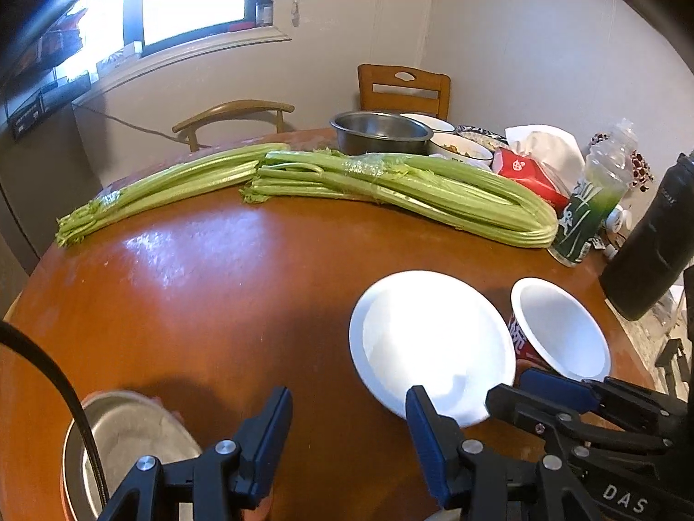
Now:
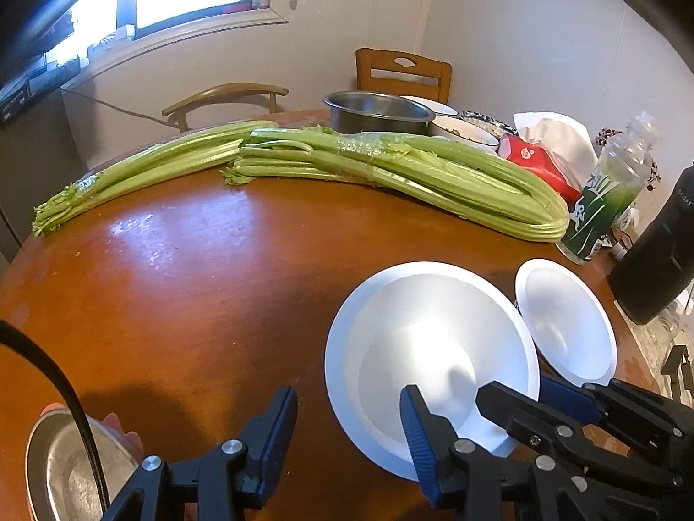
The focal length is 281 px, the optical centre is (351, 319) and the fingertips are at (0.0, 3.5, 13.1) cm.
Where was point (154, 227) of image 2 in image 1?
[180, 240]
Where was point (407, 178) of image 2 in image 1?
[408, 195]
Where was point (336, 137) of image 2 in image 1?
[343, 159]
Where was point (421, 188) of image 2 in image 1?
[420, 204]
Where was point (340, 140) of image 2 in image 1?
[347, 162]
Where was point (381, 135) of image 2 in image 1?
[384, 156]
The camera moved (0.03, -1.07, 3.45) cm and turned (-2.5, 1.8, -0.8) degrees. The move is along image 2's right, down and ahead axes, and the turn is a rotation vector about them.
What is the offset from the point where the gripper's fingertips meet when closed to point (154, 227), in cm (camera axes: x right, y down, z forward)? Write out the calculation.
Match in image 1: (180, 240)
Lens distortion: too large to triangulate
Depth: about 22.8 cm
Right of the camera: about -20.5 cm
Down from the camera: about -9.6 cm
Offset = (right, down, depth) - fingertips = (-20.5, -9.6, 22.8) - (0.0, 3.5, 13.1) = (-20.5, -13.1, 9.7) cm
Is that point where the fingertips would close? no
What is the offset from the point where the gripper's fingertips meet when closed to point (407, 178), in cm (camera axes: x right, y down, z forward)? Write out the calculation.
Match in image 1: (408, 195)
Lens distortion: too large to triangulate
Depth: about 25.4 cm
Right of the camera: about 5.6 cm
Down from the camera: about -14.3 cm
Offset = (right, down, depth) - fingertips = (5.6, -14.3, 25.4) - (0.0, 3.5, 13.1) = (5.6, -17.8, 12.3) cm
Is that point where the fingertips would close? no
